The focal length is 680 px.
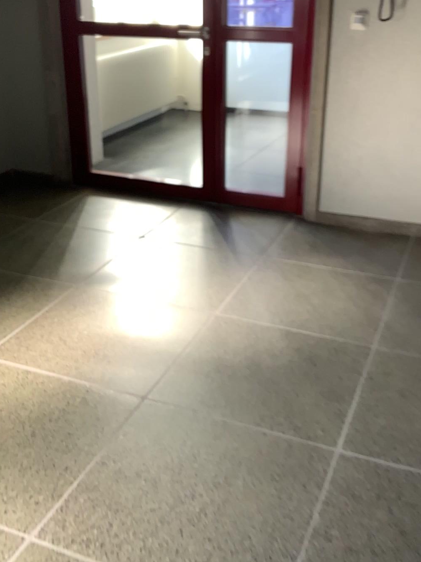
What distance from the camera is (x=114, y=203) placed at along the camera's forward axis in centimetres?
432

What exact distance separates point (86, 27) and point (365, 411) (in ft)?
10.2

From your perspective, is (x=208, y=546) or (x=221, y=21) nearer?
(x=208, y=546)

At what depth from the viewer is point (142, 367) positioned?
8.61 feet

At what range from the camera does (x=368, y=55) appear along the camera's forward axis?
11.7ft

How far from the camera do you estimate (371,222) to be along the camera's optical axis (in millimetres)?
3913

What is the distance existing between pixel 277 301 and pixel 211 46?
172 centimetres

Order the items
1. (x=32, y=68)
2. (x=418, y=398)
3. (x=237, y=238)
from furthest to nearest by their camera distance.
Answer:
(x=32, y=68), (x=237, y=238), (x=418, y=398)

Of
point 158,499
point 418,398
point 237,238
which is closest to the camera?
point 158,499

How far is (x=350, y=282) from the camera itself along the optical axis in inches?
130

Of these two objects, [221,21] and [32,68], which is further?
[32,68]

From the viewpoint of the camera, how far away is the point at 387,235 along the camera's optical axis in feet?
12.6

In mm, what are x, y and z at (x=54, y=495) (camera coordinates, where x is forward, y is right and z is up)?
(2018, -456, -627)

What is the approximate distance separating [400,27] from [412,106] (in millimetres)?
415

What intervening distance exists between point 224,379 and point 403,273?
1.32 meters

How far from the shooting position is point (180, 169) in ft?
15.4

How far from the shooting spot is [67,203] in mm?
4325

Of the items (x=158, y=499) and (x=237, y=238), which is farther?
(x=237, y=238)

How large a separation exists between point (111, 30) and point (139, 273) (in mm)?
1944

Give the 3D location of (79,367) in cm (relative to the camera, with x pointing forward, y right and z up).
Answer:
(262, -50, -33)

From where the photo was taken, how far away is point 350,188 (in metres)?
3.91

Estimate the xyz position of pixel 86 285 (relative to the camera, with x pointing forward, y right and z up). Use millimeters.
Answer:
(3235, -595, -21)

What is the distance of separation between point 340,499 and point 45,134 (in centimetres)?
345
